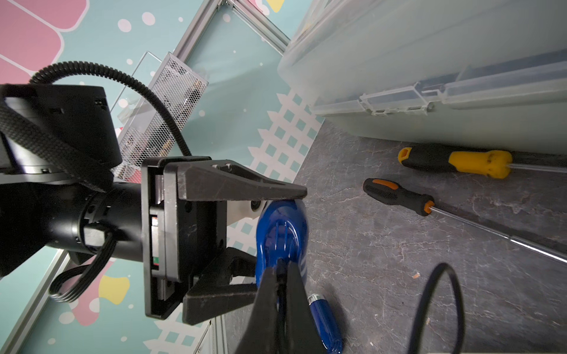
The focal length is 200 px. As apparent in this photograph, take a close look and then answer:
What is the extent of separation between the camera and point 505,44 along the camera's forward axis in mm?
121

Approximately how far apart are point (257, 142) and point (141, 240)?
50.7cm

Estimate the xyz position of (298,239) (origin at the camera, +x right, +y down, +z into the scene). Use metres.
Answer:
(0.011, 0.036, 0.112)

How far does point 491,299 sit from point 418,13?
22.4 centimetres

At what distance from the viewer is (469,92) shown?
15.1cm

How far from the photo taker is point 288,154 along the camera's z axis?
0.67 m

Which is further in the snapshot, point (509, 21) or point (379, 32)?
point (379, 32)

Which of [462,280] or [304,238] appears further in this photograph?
[462,280]

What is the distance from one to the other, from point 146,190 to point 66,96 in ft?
0.27

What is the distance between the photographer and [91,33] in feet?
1.54

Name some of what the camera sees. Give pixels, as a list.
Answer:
- charging cable [441, 276]

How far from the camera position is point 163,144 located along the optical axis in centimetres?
41.5

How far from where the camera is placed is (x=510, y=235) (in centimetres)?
17.5

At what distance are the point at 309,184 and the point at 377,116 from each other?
0.919 feet

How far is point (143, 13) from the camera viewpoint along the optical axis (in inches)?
19.51

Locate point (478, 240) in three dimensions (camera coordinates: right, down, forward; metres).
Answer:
(0.196, 0.063, 0.194)

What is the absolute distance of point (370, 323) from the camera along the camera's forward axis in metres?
0.24

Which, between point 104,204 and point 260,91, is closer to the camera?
point 104,204
